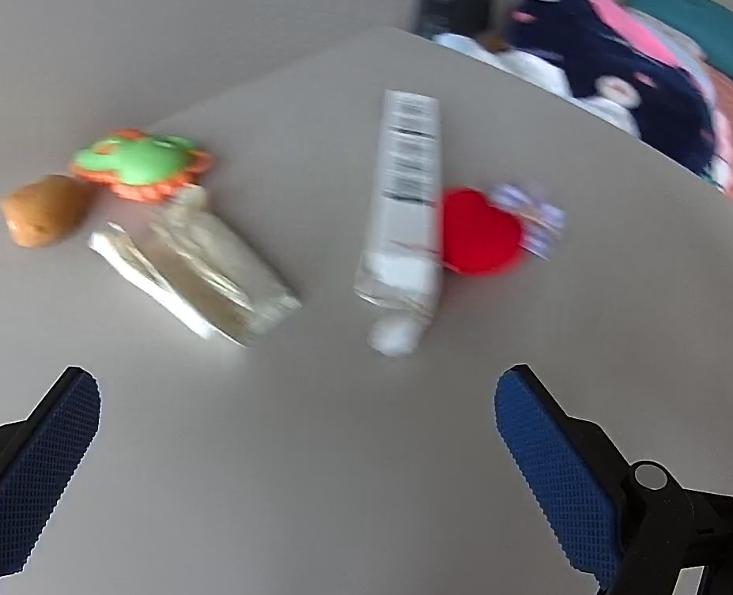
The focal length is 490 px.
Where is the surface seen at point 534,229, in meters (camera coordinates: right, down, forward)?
(0.088, -0.033, 0.240)

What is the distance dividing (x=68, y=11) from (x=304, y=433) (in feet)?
0.815

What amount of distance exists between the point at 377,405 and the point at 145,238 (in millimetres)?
121

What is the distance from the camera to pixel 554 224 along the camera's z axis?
0.806ft

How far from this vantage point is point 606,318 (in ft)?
0.739

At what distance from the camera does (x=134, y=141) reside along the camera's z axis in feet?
0.763

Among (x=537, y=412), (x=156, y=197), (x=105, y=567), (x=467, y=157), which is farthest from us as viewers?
(x=467, y=157)

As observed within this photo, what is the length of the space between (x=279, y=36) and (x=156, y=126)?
12.2cm

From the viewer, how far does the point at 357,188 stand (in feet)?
0.866

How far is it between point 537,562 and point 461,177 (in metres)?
0.210

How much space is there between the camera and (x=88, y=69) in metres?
0.228

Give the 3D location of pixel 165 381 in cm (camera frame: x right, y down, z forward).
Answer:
(-8.0, 3.5, 18.3)

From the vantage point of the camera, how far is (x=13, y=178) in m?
0.225

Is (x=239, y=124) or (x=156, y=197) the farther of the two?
(x=239, y=124)

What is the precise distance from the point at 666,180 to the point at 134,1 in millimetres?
382

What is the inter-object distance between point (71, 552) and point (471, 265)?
20.5cm

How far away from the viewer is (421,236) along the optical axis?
0.681 ft

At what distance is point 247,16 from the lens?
295 mm

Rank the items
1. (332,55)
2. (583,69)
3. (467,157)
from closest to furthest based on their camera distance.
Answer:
(467,157) < (332,55) < (583,69)

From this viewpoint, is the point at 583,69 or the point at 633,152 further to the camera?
the point at 583,69

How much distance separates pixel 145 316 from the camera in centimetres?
19.9

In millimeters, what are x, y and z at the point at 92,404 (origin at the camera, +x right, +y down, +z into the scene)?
(-62, 26, 98)

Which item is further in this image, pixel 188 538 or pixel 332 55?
pixel 332 55
